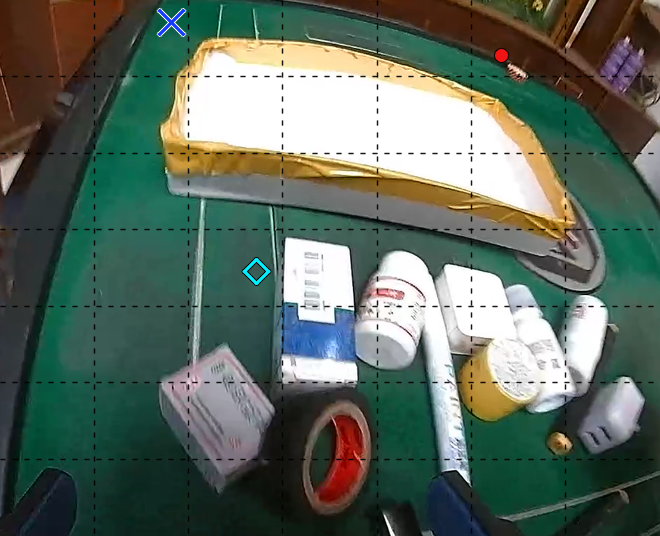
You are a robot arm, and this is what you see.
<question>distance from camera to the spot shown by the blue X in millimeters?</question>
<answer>approx. 442mm</answer>
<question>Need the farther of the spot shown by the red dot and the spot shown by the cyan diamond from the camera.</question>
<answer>the spot shown by the red dot</answer>
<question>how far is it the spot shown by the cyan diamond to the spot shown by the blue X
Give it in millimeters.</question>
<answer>approx. 398mm</answer>
